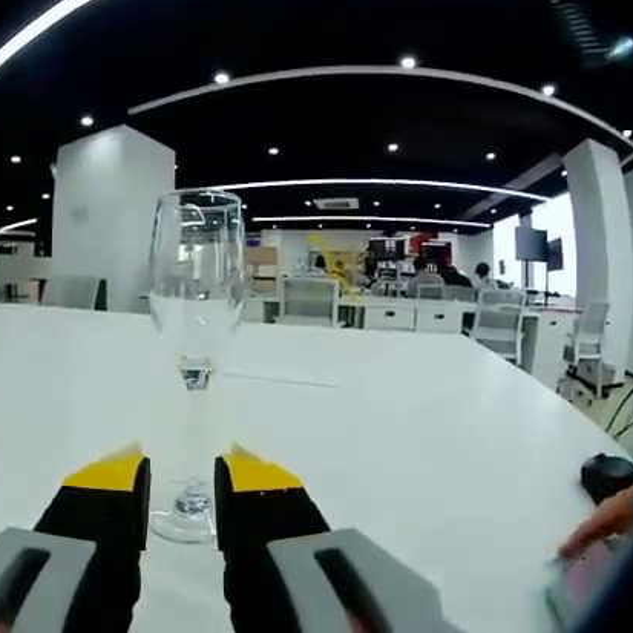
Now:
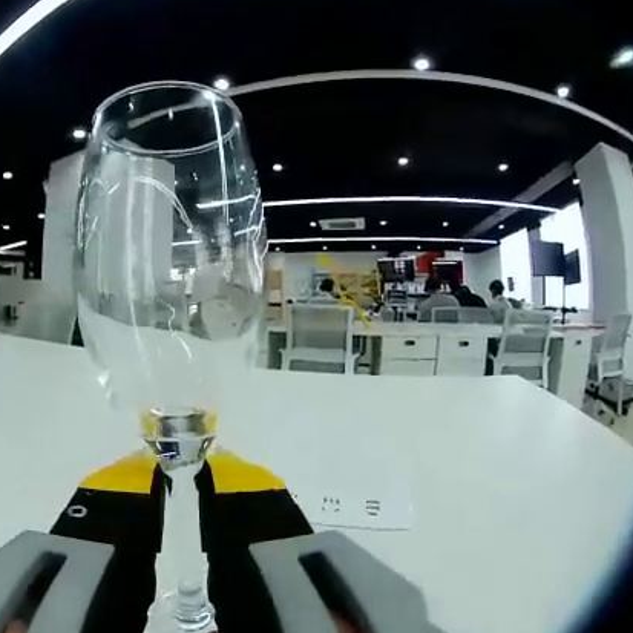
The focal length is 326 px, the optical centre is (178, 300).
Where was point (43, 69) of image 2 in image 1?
[54, 63]
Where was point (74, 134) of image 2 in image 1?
[82, 121]
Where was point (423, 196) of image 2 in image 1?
[415, 180]
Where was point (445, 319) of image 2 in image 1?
[429, 296]
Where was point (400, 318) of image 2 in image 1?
[392, 294]
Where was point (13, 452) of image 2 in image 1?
[100, 363]
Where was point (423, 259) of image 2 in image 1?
[416, 240]
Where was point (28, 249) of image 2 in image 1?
[37, 228]
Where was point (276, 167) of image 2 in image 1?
[272, 151]
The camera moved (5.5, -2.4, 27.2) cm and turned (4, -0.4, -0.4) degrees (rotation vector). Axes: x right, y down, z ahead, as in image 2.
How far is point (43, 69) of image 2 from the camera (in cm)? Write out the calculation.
Match in image 1: (54, 63)
Lens distortion: too large to triangulate
Estimated depth ≈ 200.3 cm
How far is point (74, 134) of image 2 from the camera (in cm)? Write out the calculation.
Match in image 1: (82, 121)
Lens distortion: too large to triangulate
Estimated depth ≈ 295.6 cm
